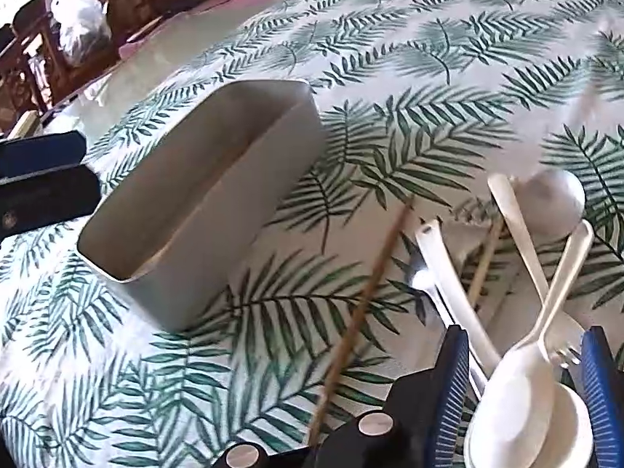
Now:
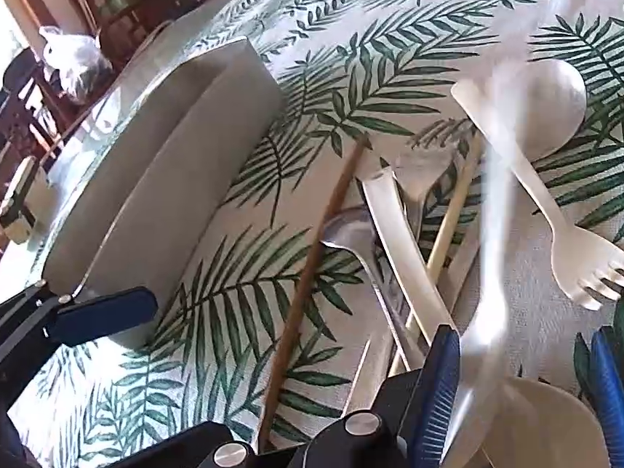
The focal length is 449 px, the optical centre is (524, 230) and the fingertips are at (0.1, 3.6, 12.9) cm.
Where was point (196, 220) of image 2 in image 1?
[248, 235]
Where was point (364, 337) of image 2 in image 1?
[409, 352]
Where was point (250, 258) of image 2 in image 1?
[302, 276]
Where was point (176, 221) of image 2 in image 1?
[234, 235]
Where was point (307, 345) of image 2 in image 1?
[360, 352]
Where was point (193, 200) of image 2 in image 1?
[250, 220]
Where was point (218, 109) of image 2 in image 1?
[278, 145]
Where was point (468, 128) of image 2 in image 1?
[493, 211]
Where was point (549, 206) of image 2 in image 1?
[541, 282]
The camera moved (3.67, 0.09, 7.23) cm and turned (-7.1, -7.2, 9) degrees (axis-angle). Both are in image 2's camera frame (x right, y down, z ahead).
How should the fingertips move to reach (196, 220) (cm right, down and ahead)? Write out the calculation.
In image 1: (248, 235)
Lens distortion: too large to triangulate
Depth by eye: about 20.6 cm
Right of the camera: about -18.8 cm
Down from the camera: about -0.6 cm
Offset = (right, down, depth) - fingertips = (-18.8, -0.6, 20.6) - (0.1, 3.6, 12.9) = (-18.9, -4.2, 7.7) cm
Between the fingers? no
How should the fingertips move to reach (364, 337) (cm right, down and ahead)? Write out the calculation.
In image 1: (409, 352)
Lens distortion: large, but it mostly cancels out here
Corrected for the turn = (409, 352) rotated by (7.1, 7.2, -9) degrees = (485, 303)
Parallax in x = 485 - 364 = 121 px
Pixels from centre = 485 - 524 = -39 px
Depth = (focal length * move right - pixels from centre * move ahead) / parallax = (449 * 3.67 - (-39) * 7.23) / 121 = (1647.83 - (-281.97)) / 121 = 1929.8 / 121 = 15.9 cm
Right of the camera: about -6.1 cm
Down from the camera: about 4.1 cm
Offset = (right, down, depth) - fingertips = (-6.1, 4.1, 15.9) - (0.1, 3.6, 12.9) = (-6.2, 0.5, 3.0) cm
Between the fingers? no
